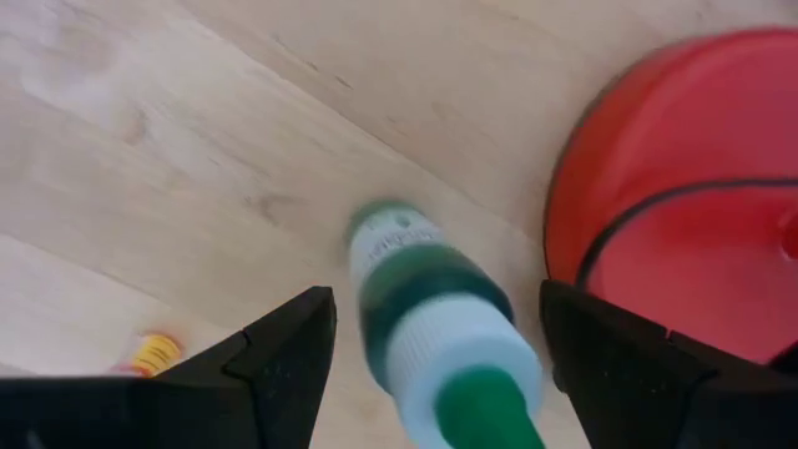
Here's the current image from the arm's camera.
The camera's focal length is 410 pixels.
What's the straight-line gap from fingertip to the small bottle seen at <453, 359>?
3.9 centimeters
